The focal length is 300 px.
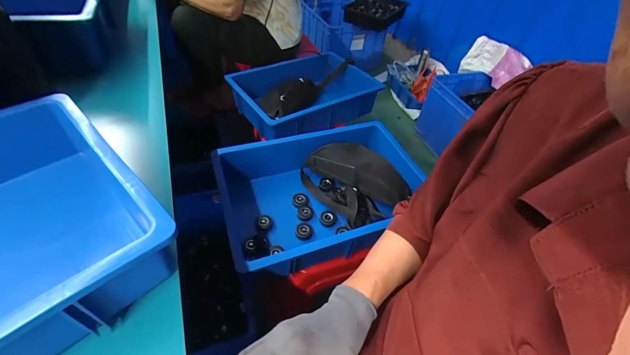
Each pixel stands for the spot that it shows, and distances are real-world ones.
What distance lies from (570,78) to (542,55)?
1749 mm

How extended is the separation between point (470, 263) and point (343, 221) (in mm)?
443

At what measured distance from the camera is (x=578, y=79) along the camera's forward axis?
0.678ft

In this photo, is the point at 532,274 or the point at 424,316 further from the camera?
the point at 424,316

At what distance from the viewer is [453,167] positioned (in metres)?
0.290

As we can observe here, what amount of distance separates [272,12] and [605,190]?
100.6 centimetres

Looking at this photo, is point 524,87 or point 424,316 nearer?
point 524,87

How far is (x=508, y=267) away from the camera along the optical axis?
8.11 inches

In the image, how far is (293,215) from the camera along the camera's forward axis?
2.839 ft

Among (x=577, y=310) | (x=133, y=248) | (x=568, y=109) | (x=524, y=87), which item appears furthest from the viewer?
(x=133, y=248)

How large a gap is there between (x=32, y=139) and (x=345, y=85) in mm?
859

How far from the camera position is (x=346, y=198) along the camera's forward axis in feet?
2.254

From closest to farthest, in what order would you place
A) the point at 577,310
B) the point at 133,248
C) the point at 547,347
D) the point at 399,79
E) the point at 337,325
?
1. the point at 577,310
2. the point at 547,347
3. the point at 133,248
4. the point at 337,325
5. the point at 399,79

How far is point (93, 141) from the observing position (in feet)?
1.142

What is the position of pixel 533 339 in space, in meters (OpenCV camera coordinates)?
(0.134, 0.099, 0.181)

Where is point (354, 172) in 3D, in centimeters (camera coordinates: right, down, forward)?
(9.0, -1.2, 66.8)

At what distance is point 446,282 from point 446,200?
0.101m

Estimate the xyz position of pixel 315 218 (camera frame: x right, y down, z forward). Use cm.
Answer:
(0.0, 9.5, 69.0)

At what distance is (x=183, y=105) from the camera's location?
110.4 cm

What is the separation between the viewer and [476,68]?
5.288ft

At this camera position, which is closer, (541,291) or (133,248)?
(541,291)

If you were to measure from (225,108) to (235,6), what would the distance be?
402mm

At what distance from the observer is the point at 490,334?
209mm
